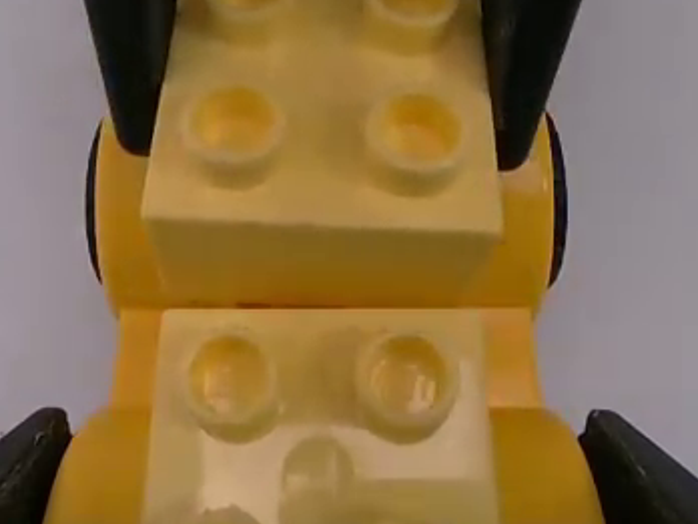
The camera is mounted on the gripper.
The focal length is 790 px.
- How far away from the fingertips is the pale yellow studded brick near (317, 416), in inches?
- 1in
